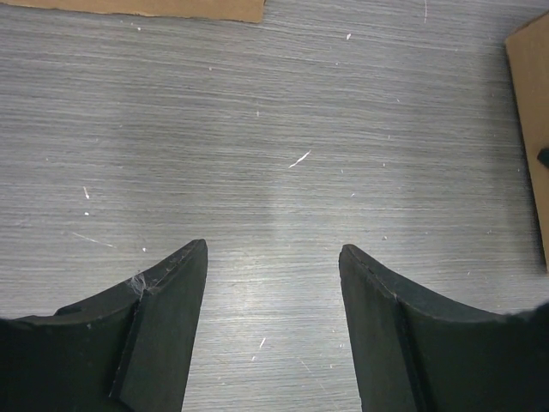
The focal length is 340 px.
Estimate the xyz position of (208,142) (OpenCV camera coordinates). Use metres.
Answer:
(-0.058, -0.057, 0.295)

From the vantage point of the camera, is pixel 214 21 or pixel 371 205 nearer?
pixel 214 21

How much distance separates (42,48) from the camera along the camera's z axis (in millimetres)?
268

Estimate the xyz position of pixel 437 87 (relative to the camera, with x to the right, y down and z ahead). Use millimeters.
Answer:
(160, -118, 327)

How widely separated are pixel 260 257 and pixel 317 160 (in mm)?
104

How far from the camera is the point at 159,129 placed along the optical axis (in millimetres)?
287

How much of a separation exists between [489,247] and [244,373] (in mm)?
280

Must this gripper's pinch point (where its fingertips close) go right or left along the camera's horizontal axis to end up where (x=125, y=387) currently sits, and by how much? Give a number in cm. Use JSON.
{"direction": "left", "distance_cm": 3.0}

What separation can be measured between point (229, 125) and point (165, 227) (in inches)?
4.15

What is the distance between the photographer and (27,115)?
26.9 centimetres

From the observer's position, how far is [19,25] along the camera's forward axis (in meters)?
0.264

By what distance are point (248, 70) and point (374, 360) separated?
0.868 feet

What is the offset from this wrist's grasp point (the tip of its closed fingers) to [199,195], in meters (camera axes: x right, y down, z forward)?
(-0.064, -0.028, 0.147)

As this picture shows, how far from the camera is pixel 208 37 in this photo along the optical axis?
0.948 feet

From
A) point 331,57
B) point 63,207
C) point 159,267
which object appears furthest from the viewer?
point 331,57

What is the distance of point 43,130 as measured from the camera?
0.272m

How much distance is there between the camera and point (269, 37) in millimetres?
298

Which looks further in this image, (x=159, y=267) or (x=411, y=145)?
(x=411, y=145)

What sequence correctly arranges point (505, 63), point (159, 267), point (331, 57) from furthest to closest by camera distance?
point (505, 63)
point (331, 57)
point (159, 267)

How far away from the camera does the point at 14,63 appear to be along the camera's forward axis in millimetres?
265

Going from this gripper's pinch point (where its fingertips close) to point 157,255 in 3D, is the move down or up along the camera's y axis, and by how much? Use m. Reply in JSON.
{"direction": "down", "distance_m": 0.025}

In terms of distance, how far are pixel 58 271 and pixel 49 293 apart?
0.067 feet

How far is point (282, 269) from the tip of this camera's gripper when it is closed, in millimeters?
169

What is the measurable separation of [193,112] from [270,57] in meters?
0.084

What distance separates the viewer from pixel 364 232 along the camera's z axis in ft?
1.063

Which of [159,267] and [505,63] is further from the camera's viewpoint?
[505,63]

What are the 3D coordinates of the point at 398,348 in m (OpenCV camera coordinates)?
(0.029, 0.033, 0.077)
